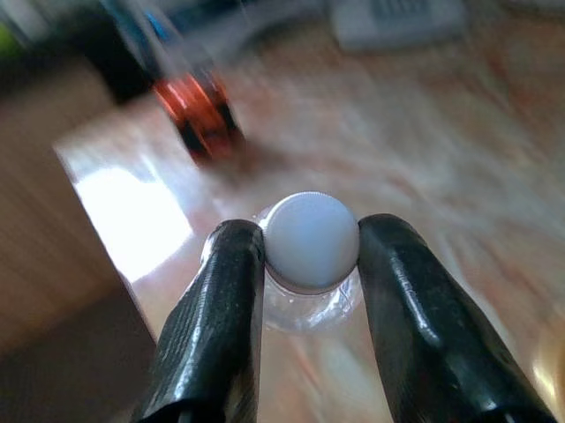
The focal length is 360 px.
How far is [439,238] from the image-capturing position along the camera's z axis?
0.337 metres

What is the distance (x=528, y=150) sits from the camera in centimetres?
39.4

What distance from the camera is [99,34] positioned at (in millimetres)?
869

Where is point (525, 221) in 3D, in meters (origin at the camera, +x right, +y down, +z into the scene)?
(0.222, 0.010, 0.332)

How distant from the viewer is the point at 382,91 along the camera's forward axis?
20.46 inches

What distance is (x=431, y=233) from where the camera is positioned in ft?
1.126

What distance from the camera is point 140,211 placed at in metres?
0.436

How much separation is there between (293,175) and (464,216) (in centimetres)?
18.9

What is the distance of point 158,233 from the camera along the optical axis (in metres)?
0.406

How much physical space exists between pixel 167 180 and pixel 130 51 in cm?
61.5

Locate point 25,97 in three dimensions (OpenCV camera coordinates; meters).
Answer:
(-0.620, -0.271, 0.859)

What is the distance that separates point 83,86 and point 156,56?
21.3 cm

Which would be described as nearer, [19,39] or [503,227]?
[503,227]

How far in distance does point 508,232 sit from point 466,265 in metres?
0.056

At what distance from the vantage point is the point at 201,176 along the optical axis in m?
0.463

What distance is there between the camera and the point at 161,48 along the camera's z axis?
848 millimetres

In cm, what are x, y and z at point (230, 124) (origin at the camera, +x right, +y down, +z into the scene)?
(-7.3, -11.7, 48.9)

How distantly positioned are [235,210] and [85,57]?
74.0 cm

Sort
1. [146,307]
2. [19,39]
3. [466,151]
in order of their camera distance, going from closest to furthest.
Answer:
[146,307], [466,151], [19,39]

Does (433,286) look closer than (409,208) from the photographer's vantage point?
Yes

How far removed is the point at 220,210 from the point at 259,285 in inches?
13.51

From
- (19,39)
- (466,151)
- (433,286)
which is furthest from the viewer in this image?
(19,39)
